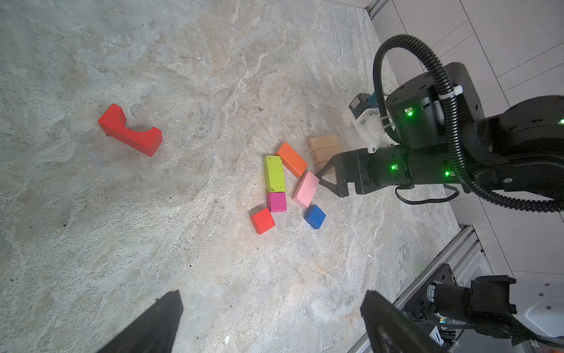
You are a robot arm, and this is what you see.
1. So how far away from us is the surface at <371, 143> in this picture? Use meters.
around 0.317 meters
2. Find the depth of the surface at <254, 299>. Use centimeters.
around 29.3 centimeters
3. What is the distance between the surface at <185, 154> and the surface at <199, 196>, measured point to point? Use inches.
around 2.4 inches
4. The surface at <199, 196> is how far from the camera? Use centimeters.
around 29.1 centimeters
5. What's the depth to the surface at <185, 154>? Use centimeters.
around 29.7 centimeters
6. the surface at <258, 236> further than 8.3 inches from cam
yes
